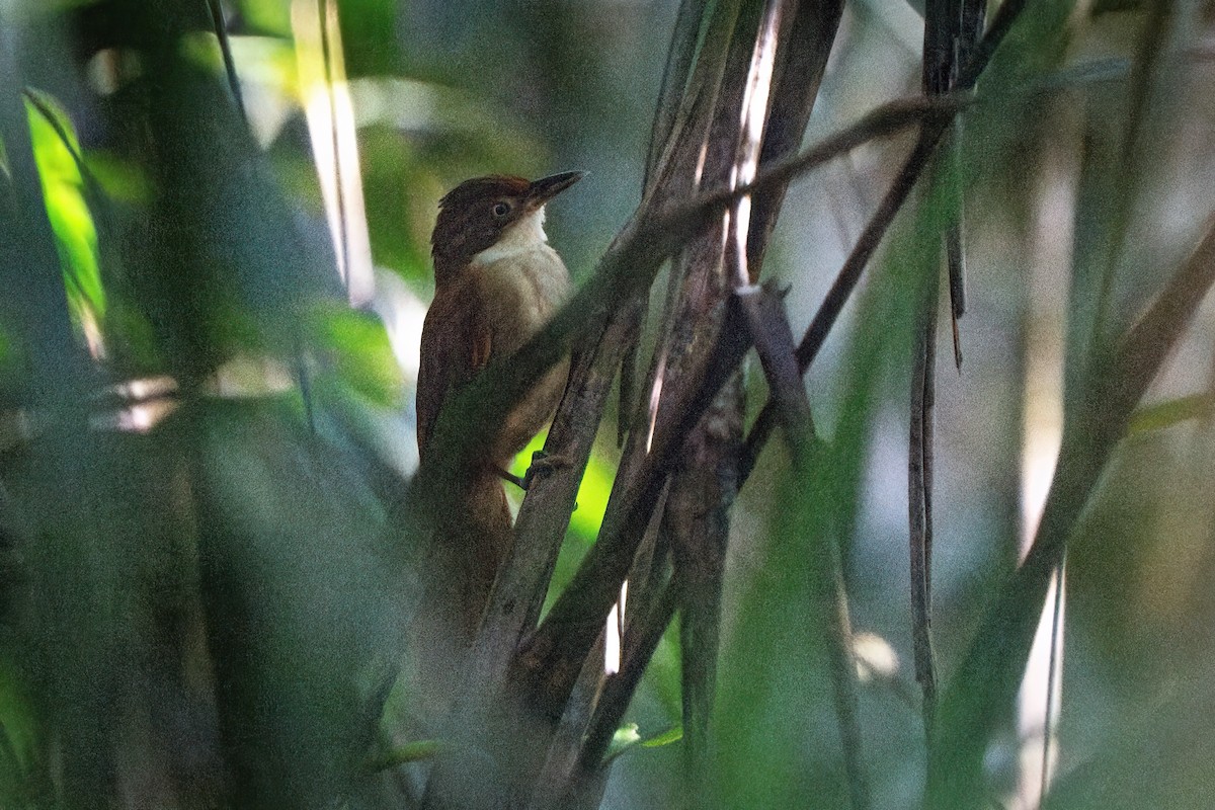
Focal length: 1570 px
For the log: distance between the brown bird near (486, 332) and pixel (214, 475)? approximately 0.106 meters
Please report the distance between the lens and the brown bird near (486, 332). approximately 0.531 meters
Estimate how far from the lens pixel (1143, 598) is. approximately 0.483 meters
